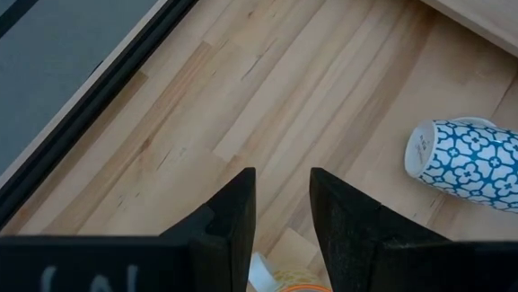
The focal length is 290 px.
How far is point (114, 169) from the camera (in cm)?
32.9
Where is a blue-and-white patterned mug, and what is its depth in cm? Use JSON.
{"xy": [479, 161], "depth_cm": 26.9}
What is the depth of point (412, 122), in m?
0.353
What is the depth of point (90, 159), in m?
0.329
